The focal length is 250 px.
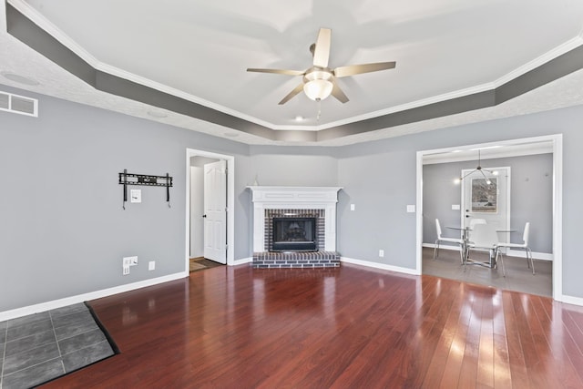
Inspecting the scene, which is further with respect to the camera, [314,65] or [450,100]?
[450,100]

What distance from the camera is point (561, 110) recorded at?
3.28m

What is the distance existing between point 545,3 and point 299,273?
13.9ft

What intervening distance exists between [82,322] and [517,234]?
8.23 meters

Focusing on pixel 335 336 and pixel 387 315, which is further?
pixel 387 315

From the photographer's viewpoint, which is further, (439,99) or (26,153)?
(439,99)

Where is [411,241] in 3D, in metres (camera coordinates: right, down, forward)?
(2.11, 0.83, 4.48)

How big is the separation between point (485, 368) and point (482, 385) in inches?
9.6

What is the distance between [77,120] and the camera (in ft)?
10.5

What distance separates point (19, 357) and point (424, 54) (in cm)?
450

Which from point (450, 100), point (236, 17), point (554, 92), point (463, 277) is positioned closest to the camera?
point (236, 17)

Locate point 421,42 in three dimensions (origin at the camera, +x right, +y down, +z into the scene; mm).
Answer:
(1200, -1406, 2352)

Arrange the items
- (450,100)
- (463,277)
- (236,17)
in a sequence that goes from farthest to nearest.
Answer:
1. (463,277)
2. (450,100)
3. (236,17)

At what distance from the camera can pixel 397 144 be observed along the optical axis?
4.67 metres

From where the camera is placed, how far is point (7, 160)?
2736 millimetres

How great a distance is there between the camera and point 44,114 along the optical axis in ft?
9.66

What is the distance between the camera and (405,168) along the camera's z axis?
15.0 feet

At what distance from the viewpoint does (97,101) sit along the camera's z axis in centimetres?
314

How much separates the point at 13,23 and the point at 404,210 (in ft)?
16.9

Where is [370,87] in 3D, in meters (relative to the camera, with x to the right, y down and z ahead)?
(1.02, -1.38, 3.30)

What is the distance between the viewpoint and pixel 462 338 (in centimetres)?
240

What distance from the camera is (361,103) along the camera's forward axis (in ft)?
12.6

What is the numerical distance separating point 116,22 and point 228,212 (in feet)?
11.2
